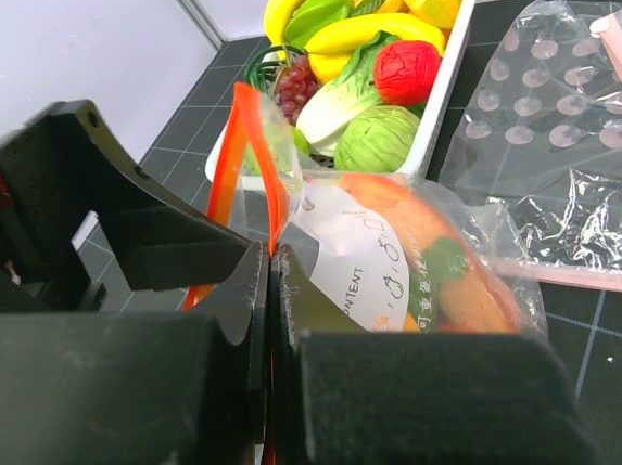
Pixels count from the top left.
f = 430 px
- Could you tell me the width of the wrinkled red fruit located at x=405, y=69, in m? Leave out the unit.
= 0.059
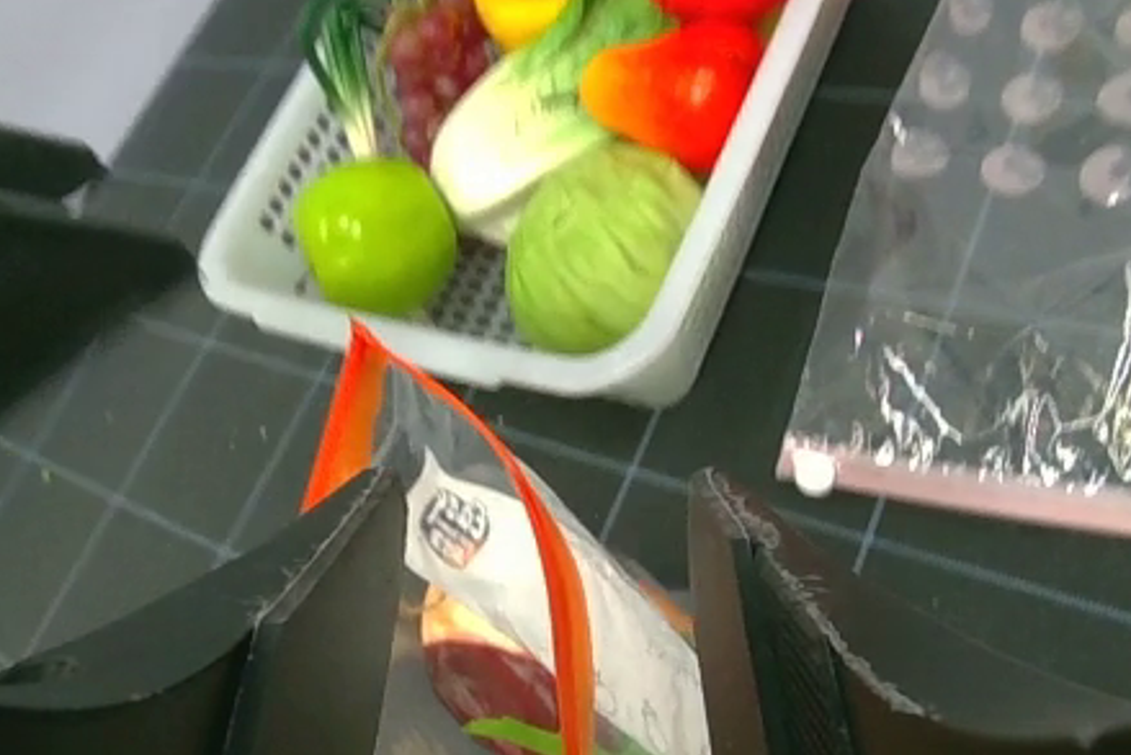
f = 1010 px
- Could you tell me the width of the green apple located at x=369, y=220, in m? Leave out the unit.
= 0.068
